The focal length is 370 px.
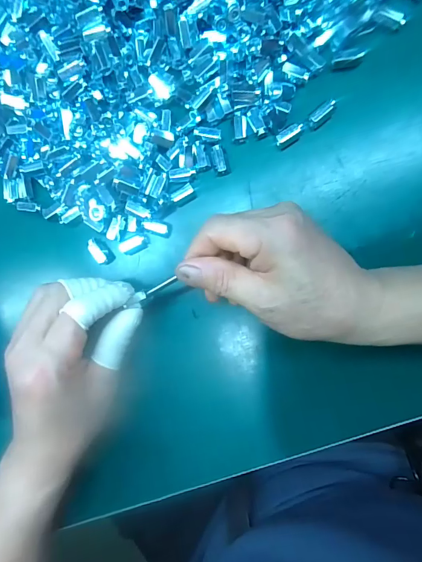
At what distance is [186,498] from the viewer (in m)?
0.41

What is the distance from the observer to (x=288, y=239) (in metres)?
0.22

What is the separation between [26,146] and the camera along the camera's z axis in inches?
11.55

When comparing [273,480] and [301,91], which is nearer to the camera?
[301,91]

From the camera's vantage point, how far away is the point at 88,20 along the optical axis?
10.21 inches

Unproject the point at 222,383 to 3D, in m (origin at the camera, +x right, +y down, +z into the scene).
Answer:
(0.009, 0.083, 0.303)

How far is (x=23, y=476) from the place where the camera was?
0.25 meters

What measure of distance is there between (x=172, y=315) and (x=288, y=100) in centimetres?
19.2

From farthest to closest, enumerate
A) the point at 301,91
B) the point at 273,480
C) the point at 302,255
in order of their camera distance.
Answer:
the point at 273,480, the point at 301,91, the point at 302,255

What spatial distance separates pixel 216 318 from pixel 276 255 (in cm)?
9.9

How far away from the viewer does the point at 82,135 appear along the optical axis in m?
0.28

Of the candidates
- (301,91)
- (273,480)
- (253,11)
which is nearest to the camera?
(253,11)

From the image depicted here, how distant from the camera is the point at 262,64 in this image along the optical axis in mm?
278

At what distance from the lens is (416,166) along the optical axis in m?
0.28

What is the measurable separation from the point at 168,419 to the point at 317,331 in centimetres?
15.3

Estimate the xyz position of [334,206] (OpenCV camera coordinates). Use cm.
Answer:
(9.5, -5.8, 28.7)

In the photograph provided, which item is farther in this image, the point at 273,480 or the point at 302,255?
the point at 273,480

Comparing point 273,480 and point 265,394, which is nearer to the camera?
point 265,394

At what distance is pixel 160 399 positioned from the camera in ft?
1.02

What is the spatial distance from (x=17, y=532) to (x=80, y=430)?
8.9cm

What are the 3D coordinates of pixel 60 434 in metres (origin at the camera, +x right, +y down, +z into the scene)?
(-0.099, 0.101, 0.242)

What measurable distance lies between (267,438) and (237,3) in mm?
322

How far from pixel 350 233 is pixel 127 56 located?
0.713ft
